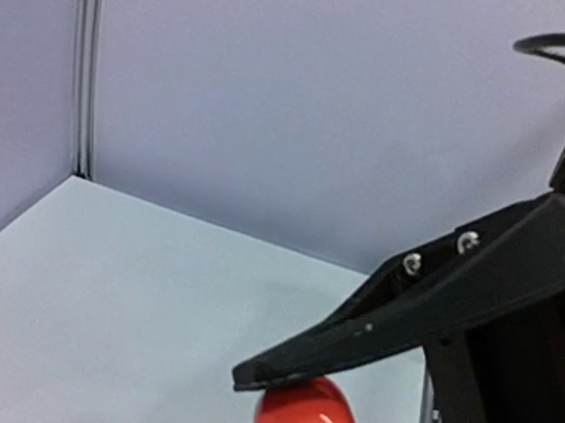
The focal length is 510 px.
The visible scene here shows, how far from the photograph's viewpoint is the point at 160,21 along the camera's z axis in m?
0.81

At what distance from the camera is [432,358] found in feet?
0.50

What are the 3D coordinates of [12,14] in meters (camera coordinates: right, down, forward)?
(-0.400, -0.284, 0.651)

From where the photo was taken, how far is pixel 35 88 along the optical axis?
2.531ft

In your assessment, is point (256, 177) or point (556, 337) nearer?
point (556, 337)

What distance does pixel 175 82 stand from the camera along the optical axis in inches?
33.74

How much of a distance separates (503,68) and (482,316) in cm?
69.9

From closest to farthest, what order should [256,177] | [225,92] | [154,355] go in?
[154,355]
[225,92]
[256,177]

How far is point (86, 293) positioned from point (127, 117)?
0.36m

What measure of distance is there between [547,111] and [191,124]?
0.59 meters

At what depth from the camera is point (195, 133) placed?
0.89 m

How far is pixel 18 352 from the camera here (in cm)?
58.9

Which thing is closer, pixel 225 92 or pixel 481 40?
pixel 481 40

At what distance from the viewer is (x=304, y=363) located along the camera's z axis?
0.299 feet

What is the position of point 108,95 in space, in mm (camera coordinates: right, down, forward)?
(-326, -212, 906)

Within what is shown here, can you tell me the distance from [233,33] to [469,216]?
0.49 m

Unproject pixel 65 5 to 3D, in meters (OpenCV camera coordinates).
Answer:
(-0.368, -0.341, 0.768)

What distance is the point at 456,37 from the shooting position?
692 mm

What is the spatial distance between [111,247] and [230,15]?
40.9 cm

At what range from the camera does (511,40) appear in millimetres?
669

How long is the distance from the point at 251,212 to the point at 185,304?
10.32 inches

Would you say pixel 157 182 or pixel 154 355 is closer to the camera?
pixel 154 355

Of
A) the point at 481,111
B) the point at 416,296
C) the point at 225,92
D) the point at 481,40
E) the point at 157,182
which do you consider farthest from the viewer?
the point at 157,182
